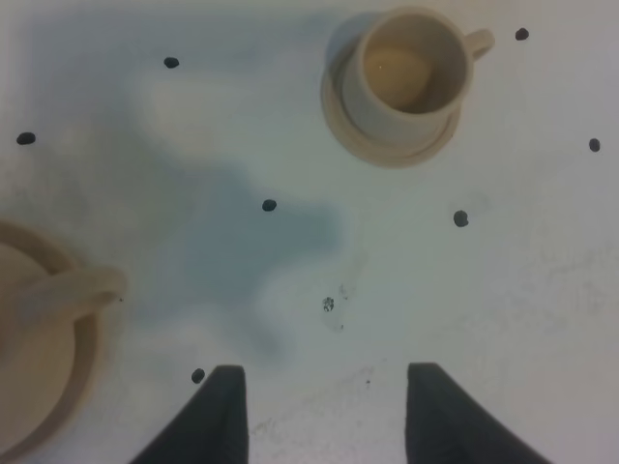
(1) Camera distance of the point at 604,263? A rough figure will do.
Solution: 31 cm
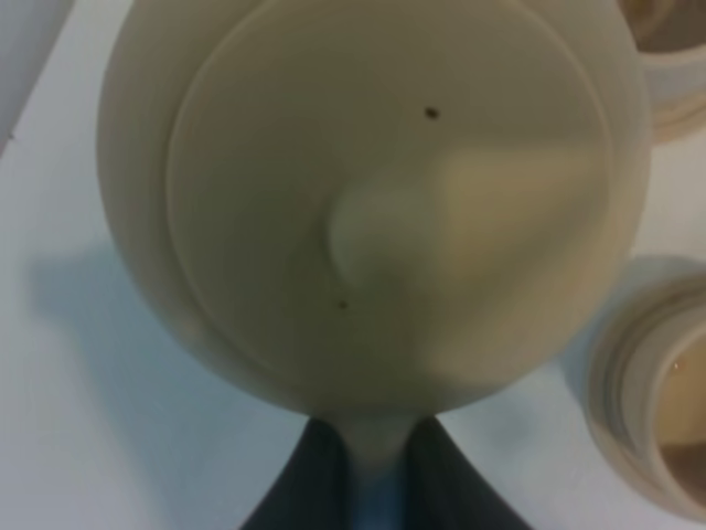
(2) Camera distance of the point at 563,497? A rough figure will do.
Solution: 22 cm
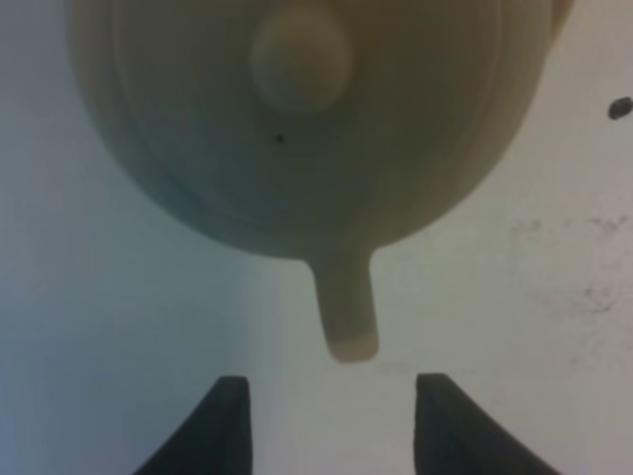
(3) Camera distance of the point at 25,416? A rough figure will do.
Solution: 25 cm
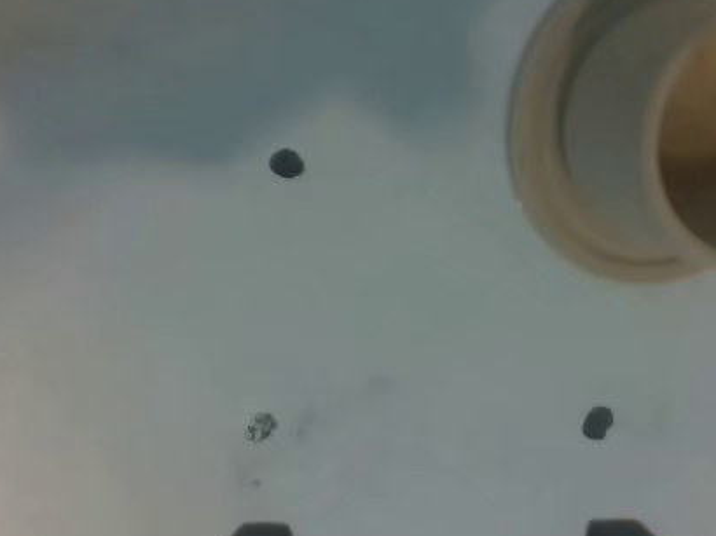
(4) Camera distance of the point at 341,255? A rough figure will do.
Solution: 23 cm
